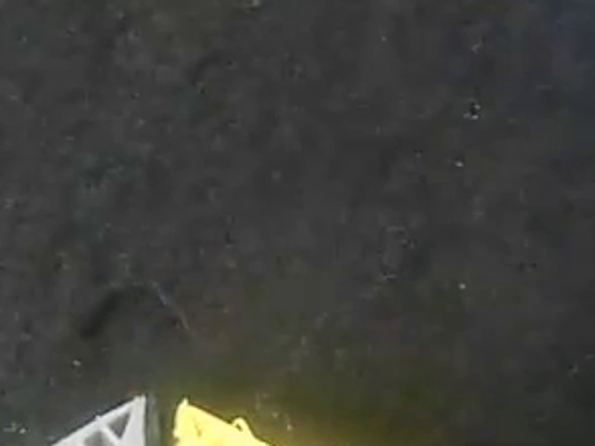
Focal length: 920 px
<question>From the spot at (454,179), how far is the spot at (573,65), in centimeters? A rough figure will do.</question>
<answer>Around 3 cm.</answer>
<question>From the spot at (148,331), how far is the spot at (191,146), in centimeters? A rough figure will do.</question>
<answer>Around 3 cm.</answer>
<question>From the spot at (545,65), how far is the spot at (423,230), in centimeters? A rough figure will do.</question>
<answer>Around 3 cm.</answer>
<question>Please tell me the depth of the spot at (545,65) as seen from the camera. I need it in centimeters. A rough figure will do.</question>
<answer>It's 15 cm away.</answer>
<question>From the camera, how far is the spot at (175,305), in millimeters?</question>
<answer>About 148 mm from the camera.</answer>
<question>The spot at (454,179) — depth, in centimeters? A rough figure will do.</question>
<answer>Somewhere near 15 cm.</answer>
